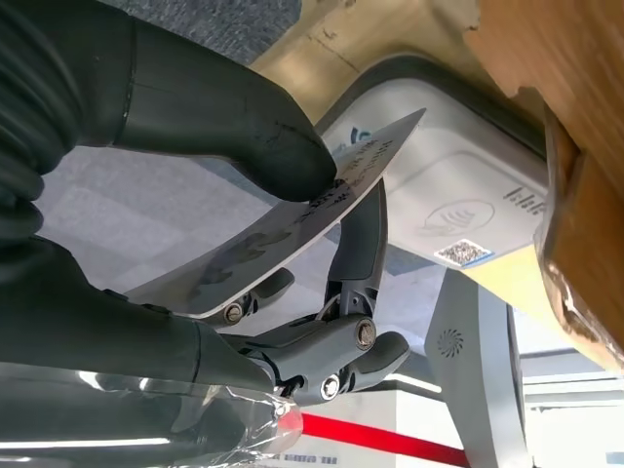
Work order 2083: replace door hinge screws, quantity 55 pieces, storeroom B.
Input: how far away is point (383, 421) from the camera in this shot
I need it in meters.
Output: ~3.10 meters
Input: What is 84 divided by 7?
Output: 84 divided by 7 is 12.
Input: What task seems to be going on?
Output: Holding a card to a reader
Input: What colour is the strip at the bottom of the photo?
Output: The strip is red.
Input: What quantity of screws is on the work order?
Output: The work order lists 55 pieces.
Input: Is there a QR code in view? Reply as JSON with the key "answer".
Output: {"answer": "yes"}
Input: What's the camera's distance to the card reader at (451, 196)? I need it in meters.
Output: ~0.18 meters
